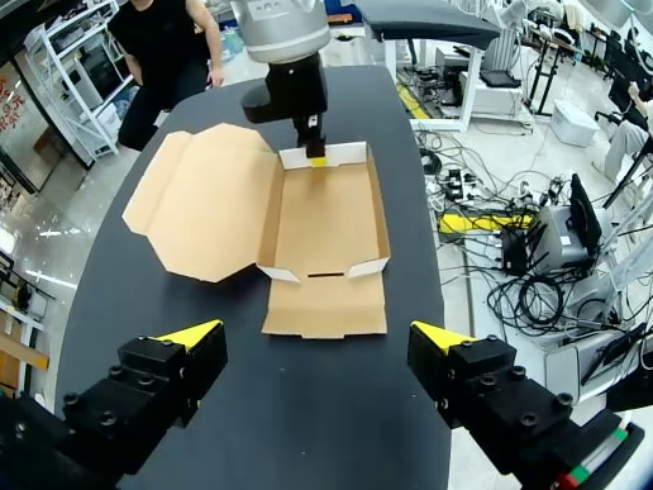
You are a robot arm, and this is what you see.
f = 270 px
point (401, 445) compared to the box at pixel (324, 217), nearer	point (401, 445)
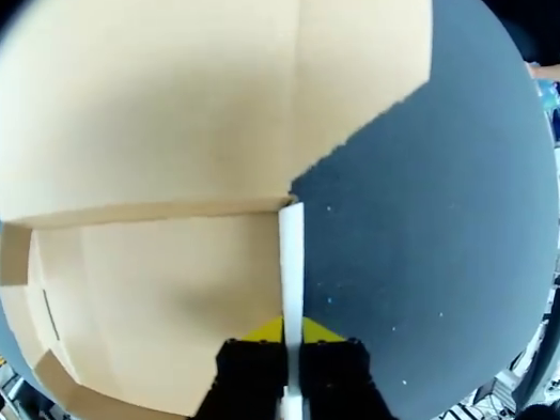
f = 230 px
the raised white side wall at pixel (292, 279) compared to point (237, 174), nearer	the raised white side wall at pixel (292, 279)
